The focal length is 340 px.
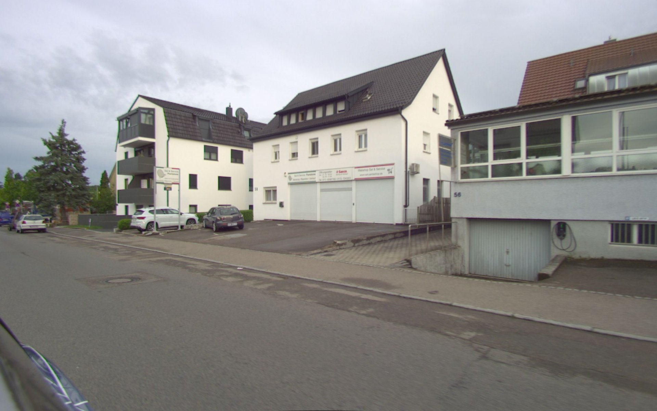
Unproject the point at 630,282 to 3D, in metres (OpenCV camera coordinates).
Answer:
(6.38, 1.57, 7.09)

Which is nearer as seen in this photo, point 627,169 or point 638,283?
point 638,283

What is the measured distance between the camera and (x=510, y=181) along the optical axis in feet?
38.1

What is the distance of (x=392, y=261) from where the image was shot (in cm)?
986

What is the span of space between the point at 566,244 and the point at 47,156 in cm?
5143

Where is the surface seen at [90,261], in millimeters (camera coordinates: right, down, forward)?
(-7558, 1813, 11099)

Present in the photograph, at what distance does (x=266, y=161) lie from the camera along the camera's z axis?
28.3m

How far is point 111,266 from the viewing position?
999 centimetres

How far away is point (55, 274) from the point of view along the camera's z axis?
8586 mm

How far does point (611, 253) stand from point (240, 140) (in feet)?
106

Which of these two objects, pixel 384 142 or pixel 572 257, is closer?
pixel 572 257

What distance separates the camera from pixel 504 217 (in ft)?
38.5

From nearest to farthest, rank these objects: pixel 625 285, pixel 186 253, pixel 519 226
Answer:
pixel 625 285, pixel 519 226, pixel 186 253

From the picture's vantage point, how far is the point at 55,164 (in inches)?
1551

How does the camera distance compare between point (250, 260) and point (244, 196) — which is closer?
point (250, 260)

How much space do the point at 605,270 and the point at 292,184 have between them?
20268mm

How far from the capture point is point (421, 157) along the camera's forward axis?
2215cm

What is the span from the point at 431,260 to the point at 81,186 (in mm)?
45246

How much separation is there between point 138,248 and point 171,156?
16962 mm

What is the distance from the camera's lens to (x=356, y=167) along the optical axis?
73.2 ft

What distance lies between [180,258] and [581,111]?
45.2 feet

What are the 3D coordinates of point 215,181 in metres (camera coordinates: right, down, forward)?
(-10.56, -2.20, 33.54)

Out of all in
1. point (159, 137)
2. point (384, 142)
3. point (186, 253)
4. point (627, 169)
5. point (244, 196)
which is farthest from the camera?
point (244, 196)
